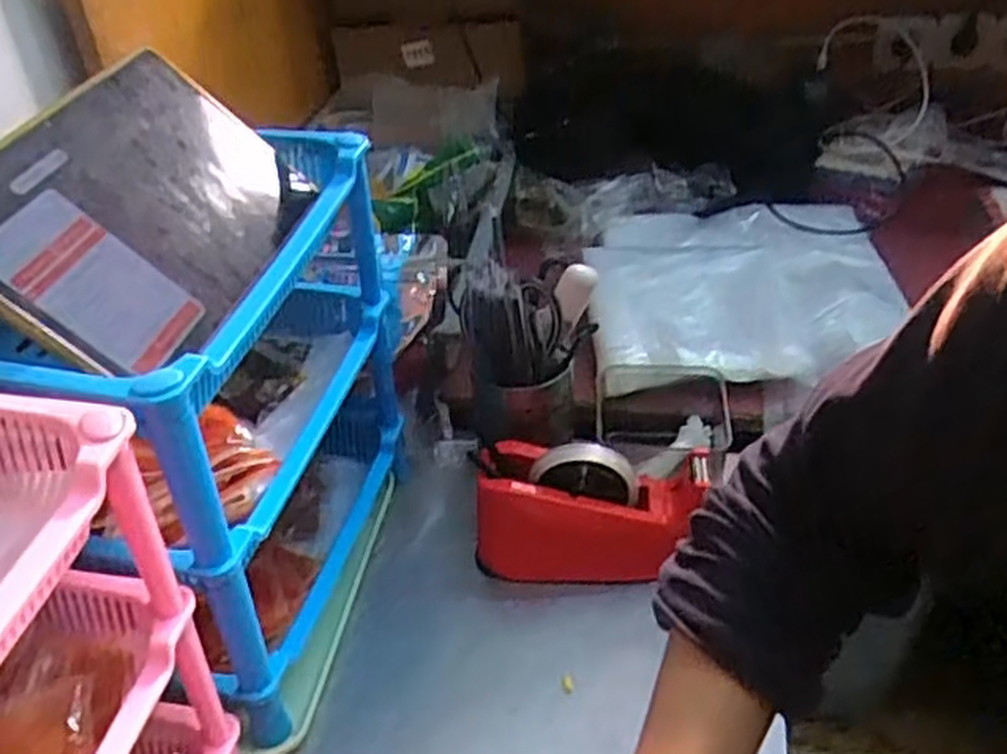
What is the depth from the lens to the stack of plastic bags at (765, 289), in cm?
99.0
